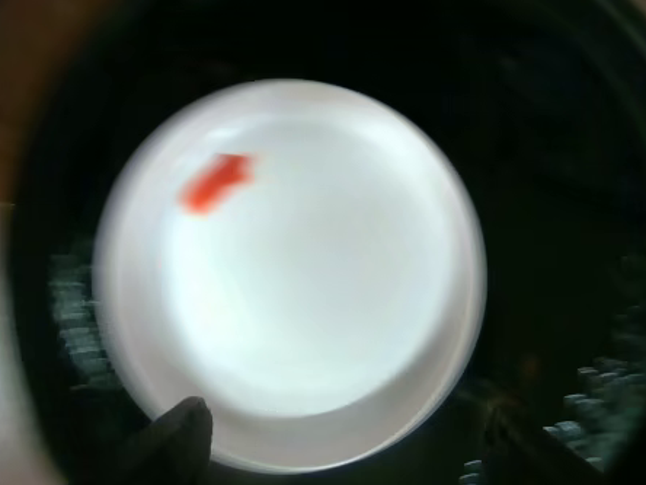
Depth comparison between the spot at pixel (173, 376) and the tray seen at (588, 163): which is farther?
Probably the spot at pixel (173, 376).
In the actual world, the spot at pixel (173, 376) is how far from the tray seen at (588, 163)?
My estimate is 235 mm.
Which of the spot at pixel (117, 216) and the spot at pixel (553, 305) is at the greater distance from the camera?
My answer is the spot at pixel (117, 216).
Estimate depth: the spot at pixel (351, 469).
Its depth is about 237 mm.
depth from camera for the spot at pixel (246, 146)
That's 253 mm.
